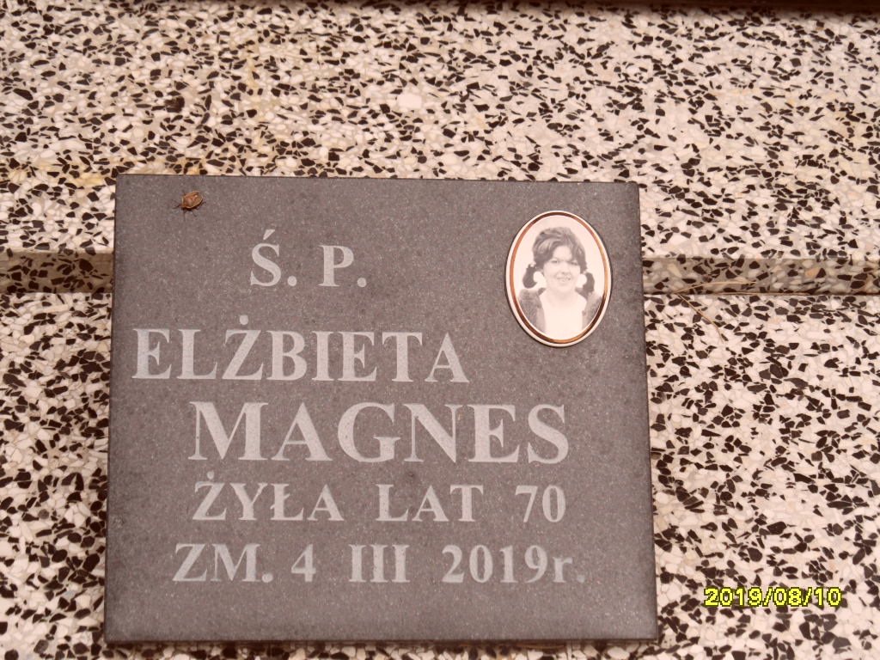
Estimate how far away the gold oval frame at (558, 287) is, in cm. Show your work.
Edges: (558, 211), (558, 346)
Real span ≈ 11.3 cm
Span in the image = 346 - 211 = 135 px
Focal length ≈ 2030 px
Depth = focal length * real span / span in the image = 2030 * 11.3 / 135 = 169.9 cm
